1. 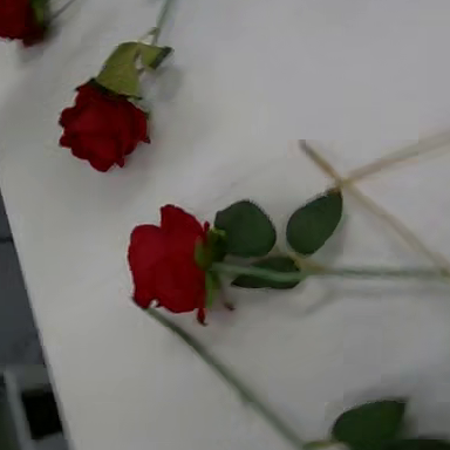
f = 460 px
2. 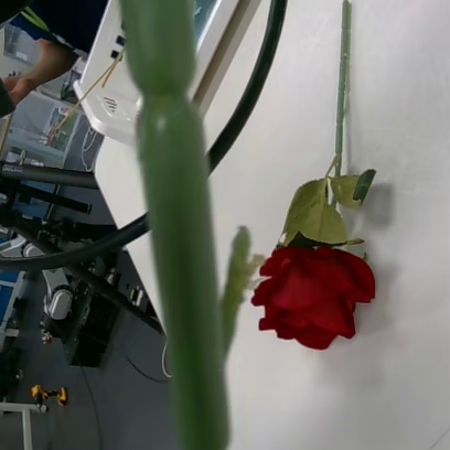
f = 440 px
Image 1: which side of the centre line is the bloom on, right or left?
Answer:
Left.
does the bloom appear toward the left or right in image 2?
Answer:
Right.
